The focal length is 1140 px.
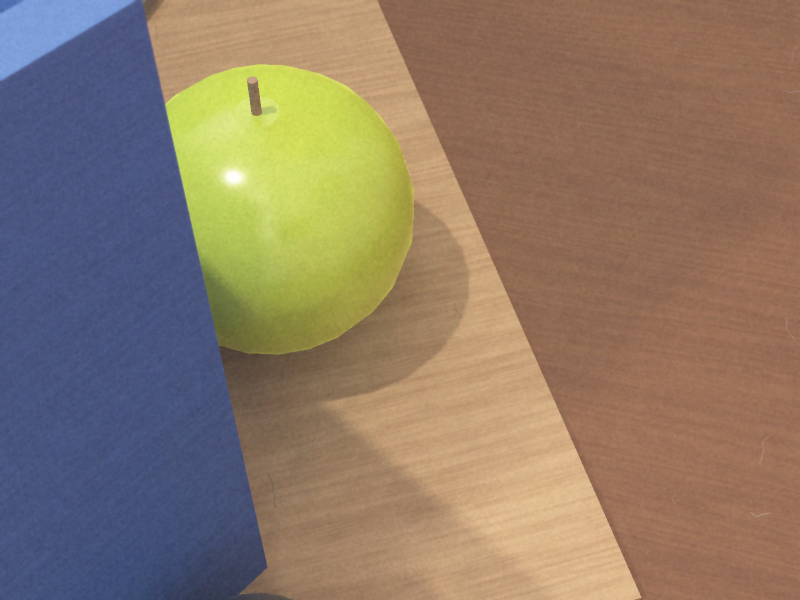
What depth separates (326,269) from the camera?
0.882 ft

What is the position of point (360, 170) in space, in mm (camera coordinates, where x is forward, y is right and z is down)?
(272, -9, -31)

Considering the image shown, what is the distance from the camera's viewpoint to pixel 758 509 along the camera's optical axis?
0.288 metres

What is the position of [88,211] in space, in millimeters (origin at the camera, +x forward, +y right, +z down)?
(155, -42, -12)

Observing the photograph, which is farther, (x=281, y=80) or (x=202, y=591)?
(x=281, y=80)

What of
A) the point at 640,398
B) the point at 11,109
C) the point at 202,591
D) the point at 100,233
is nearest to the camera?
the point at 11,109

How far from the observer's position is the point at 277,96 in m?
0.274

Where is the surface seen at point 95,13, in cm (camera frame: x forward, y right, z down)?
(13.8, -3.7, -3.5)

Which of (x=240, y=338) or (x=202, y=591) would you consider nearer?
(x=202, y=591)

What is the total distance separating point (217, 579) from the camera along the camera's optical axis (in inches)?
10.13

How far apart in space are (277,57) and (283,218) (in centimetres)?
14.0

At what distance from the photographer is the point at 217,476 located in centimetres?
22.8

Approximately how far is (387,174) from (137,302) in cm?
11.4

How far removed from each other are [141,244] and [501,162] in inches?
8.18

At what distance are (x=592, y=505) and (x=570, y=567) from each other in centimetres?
1.8

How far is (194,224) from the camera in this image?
0.866ft

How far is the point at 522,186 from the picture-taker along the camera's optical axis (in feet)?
1.161

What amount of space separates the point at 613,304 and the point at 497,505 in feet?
0.244

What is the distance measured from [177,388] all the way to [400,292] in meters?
0.135

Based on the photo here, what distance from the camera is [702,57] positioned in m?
0.390

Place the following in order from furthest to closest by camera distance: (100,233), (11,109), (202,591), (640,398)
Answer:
(640,398)
(202,591)
(100,233)
(11,109)

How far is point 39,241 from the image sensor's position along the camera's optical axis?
0.495ft

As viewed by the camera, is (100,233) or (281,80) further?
(281,80)
